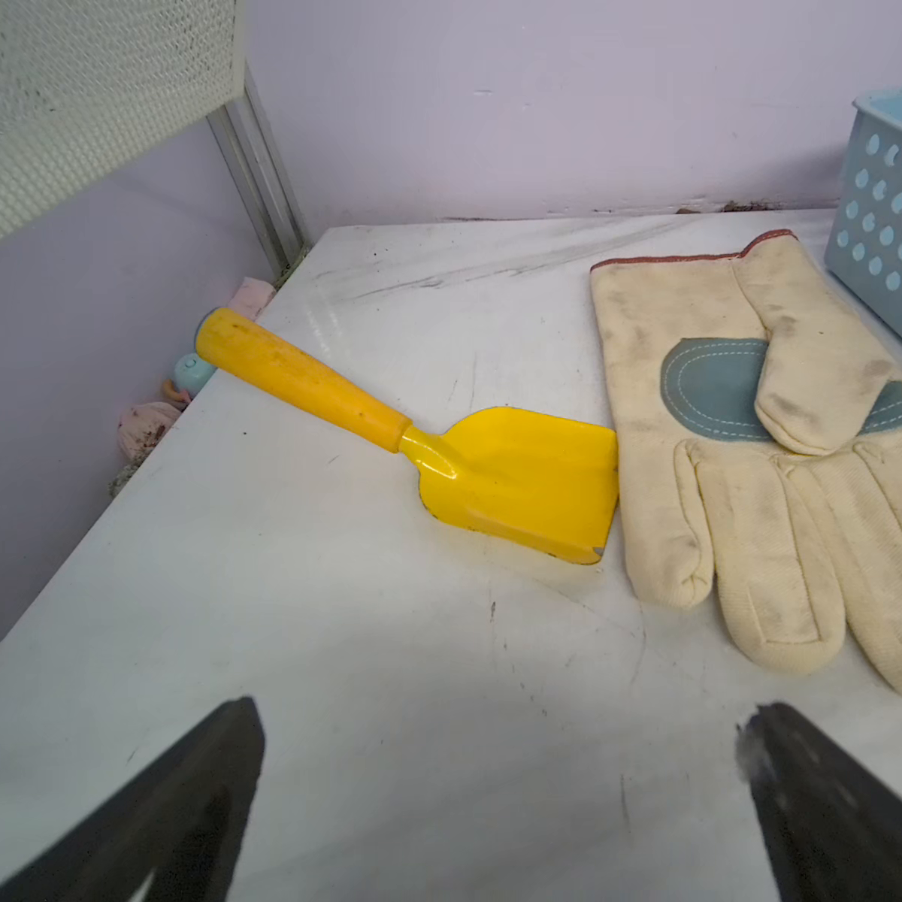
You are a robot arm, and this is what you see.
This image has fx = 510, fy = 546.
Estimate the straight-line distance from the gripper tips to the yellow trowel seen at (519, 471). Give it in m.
The gap is 0.133 m.

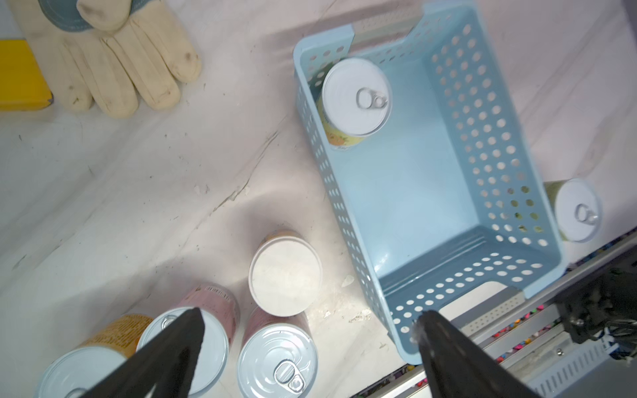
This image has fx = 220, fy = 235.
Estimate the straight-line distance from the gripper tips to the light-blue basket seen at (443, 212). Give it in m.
The gap is 0.280 m.

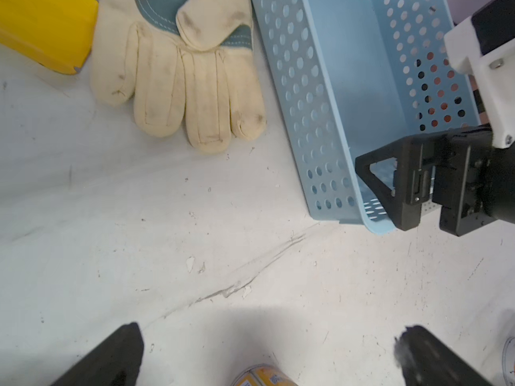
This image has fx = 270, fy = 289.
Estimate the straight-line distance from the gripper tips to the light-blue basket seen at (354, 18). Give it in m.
The gap is 0.399 m.

